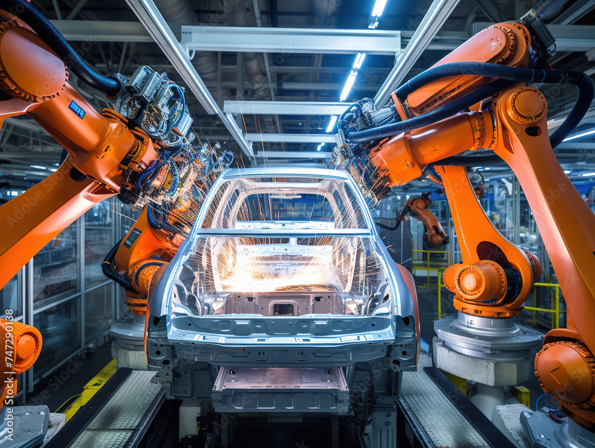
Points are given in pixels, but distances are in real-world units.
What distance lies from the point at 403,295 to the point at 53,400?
4419mm

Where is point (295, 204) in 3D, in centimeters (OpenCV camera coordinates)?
(-6, -54, 856)

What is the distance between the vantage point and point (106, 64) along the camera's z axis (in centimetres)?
405

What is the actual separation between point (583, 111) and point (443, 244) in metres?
3.24

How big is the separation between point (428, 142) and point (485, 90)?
588 millimetres

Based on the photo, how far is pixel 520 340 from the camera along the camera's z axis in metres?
3.05

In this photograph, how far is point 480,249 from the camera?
3.19 metres

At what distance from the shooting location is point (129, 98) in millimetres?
2483

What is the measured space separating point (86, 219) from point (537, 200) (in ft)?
20.4

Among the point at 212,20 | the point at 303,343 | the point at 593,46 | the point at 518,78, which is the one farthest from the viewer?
the point at 212,20

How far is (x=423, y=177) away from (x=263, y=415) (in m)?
3.59

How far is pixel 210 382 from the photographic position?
79.8 inches

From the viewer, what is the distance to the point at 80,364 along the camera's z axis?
15.8 ft

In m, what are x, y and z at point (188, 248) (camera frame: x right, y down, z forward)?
(-0.78, 0.17, 2.25)

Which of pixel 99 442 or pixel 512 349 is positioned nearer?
pixel 99 442

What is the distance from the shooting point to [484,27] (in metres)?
3.12

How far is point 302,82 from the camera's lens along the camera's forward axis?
5.70m

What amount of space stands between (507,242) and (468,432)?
171cm

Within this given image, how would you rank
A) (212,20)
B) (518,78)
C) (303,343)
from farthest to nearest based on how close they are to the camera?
(212,20) > (518,78) > (303,343)

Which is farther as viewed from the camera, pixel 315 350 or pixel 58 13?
pixel 58 13

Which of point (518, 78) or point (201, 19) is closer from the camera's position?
point (518, 78)

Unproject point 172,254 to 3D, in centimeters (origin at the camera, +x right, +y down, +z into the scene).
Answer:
(-154, 37, 387)

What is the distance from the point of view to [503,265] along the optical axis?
9.91 ft
